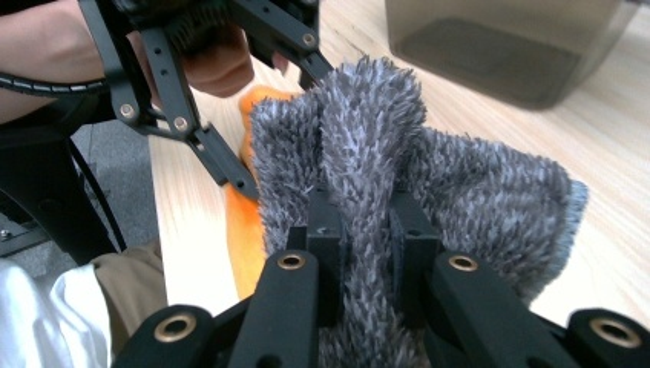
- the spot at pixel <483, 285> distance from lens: 0.063 meters
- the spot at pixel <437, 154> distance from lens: 0.096 meters
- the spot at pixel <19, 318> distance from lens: 0.275 meters
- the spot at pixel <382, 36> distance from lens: 0.432 meters
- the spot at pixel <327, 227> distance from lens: 0.076 meters
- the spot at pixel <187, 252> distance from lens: 0.250 meters
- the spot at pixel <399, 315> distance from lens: 0.077 meters
